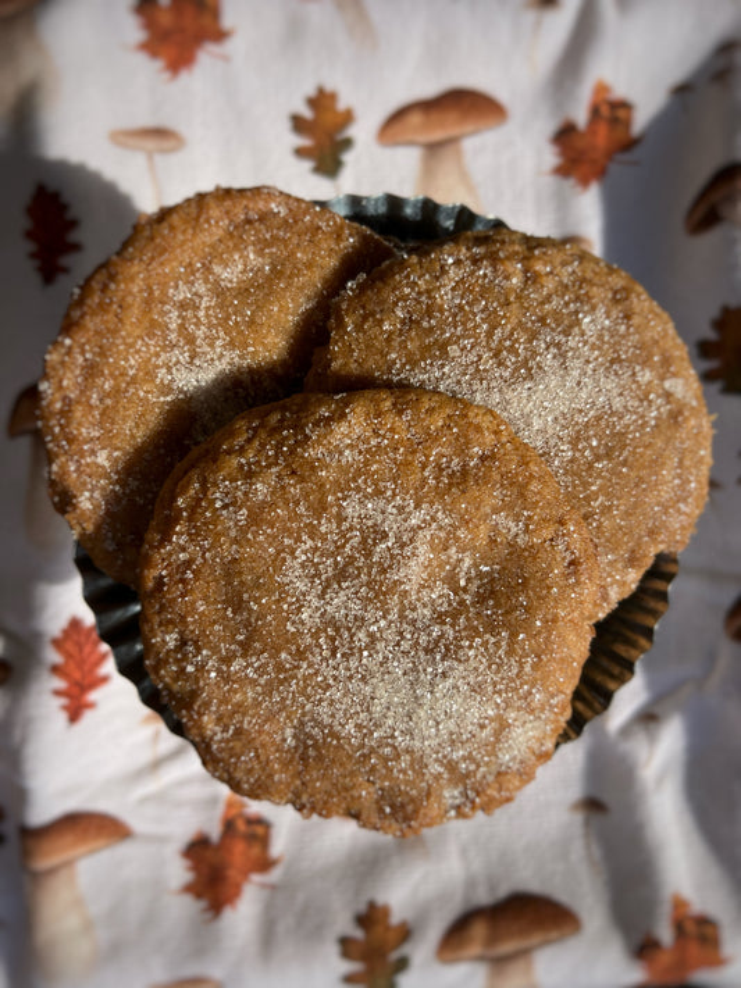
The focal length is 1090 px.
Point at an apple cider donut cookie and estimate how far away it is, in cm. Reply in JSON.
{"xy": [370, 606], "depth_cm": 19.7}
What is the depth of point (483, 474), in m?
0.196
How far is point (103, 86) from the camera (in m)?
0.261
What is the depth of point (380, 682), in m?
0.200
